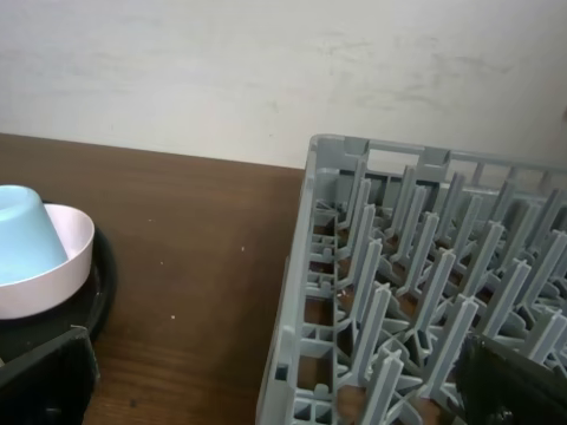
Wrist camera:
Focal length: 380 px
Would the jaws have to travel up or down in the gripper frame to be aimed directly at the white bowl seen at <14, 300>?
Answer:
down
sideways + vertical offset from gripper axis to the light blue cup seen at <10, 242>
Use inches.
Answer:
7.8 inches left / 2.6 inches down
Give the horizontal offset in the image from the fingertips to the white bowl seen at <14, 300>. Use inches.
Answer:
7.6 inches left
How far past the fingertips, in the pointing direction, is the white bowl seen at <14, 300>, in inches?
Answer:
6.0 inches
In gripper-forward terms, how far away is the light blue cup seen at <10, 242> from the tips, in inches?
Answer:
6.8 inches
